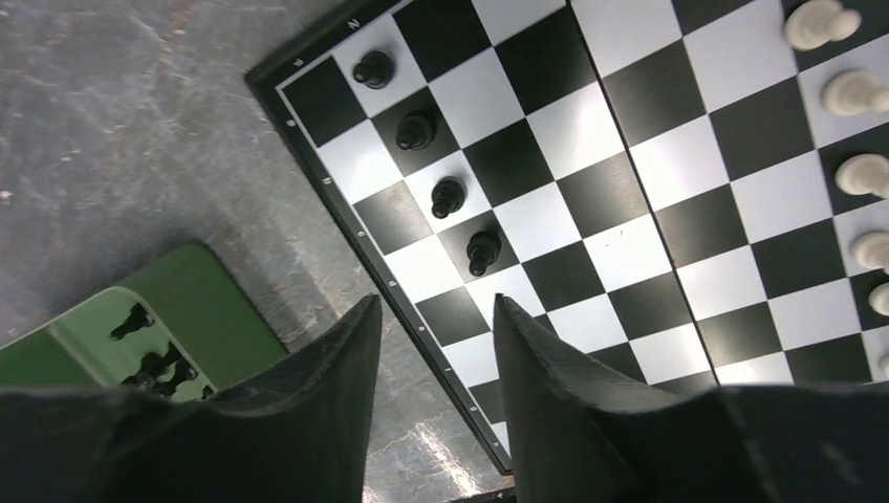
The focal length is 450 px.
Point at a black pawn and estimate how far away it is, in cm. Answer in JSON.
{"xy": [482, 250], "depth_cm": 21.8}
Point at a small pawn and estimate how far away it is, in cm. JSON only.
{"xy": [857, 93], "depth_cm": 16.2}
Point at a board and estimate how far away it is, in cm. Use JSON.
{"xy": [640, 141], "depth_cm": 18.8}
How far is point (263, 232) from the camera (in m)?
0.266
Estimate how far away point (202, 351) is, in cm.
24.5
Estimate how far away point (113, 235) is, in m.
0.289
